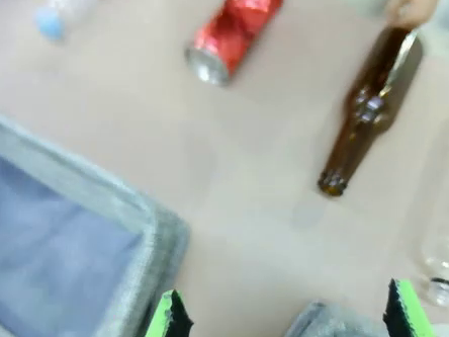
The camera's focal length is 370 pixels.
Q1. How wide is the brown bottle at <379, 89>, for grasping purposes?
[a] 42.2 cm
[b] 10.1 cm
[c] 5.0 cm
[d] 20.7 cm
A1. c

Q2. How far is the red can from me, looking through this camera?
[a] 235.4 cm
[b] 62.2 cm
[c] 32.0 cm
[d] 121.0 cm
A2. c

